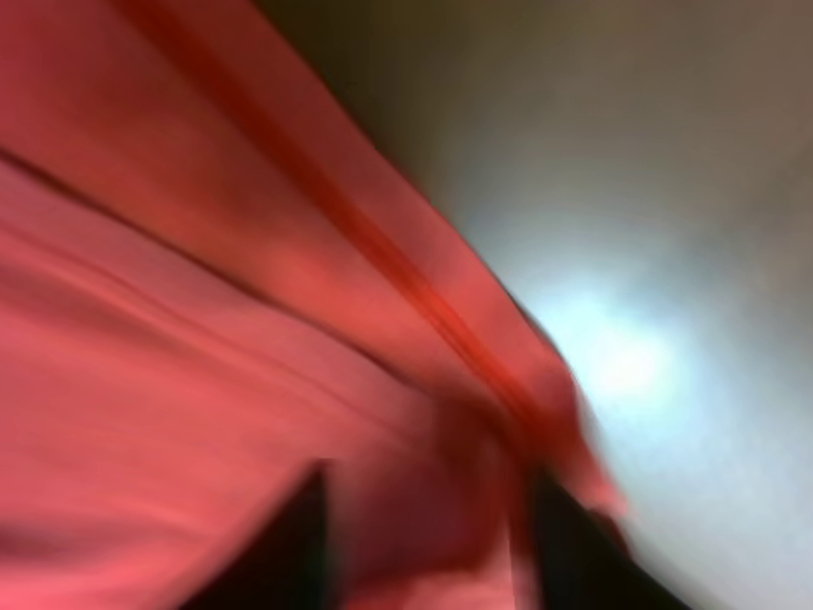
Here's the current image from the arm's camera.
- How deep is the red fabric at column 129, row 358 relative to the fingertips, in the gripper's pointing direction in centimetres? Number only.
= 4.0
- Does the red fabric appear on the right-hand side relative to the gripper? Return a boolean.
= false
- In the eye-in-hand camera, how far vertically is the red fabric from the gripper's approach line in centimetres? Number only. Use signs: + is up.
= 0.3
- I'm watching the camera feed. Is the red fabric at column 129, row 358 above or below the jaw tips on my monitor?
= above
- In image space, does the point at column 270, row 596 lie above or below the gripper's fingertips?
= below
